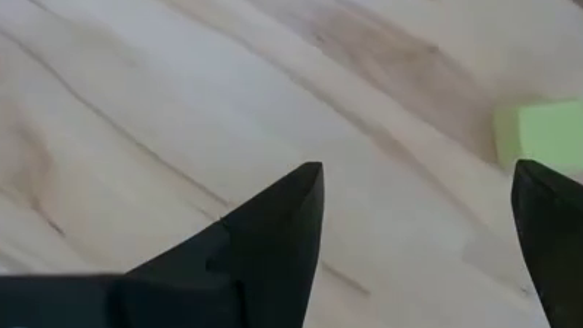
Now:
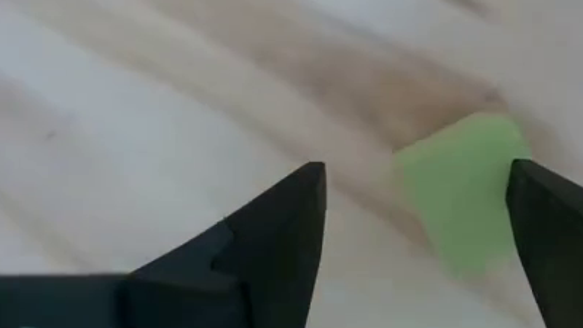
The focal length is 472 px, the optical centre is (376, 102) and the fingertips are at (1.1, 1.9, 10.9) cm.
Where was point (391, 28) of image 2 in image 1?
[369, 3]
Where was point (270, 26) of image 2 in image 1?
out of view
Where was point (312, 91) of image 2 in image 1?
[316, 39]
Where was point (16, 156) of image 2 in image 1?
[108, 80]
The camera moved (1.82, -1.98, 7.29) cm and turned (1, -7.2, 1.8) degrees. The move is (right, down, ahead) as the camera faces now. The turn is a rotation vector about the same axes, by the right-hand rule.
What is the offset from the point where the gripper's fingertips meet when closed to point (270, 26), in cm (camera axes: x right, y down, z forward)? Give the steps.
Match in image 1: out of view, so can't triangulate
Depth ≈ 13.8 cm
Right of the camera = (x − centre x) × depth ÷ focal length = (270 − 376) × 13.8 ÷ 472 = -3.1 cm
Down from the camera = (y − centre y) × depth ÷ focal length = (26 − 102) × 13.8 ÷ 472 = -2.2 cm
Offset = (right, down, depth) − fingertips = (-3.1, -2.2, 13.8) − (1.1, 1.9, 10.9) = (-4.2, -4.1, 2.9) cm
Between the fingers? no
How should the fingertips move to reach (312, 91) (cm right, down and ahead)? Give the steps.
Match in image 1: (316, 39)
Lens distortion: small
Without the rotation = (316, 39) rotated by (-1, 7.2, -1.8) degrees = (374, 49)
Disparity in x = 374 − 312 = 62 px
Pixels from centre = 374 − 376 = -2 px
Depth = (focal length × move right − pixels from centre × move ahead) ÷ disparity = (472 × 1.82 − (-2) × 7.29) ÷ 62 = (859.04 − (-14.58)) ÷ 62 = 873.62 ÷ 62 = 14.1 cm
Right of the camera = (x − centre x) × depth ÷ focal length = (312 − 376) × 14.1 ÷ 472 = -1.9 cm
Down from the camera = (y − centre y) × depth ÷ focal length = (91 − 102) × 14.1 ÷ 472 = -0.3 cm
Offset = (right, down, depth) − fingertips = (-1.9, -0.3, 14.1) − (1.1, 1.9, 10.9) = (-3.0, -2.2, 3.2) cm
Between the fingers? no
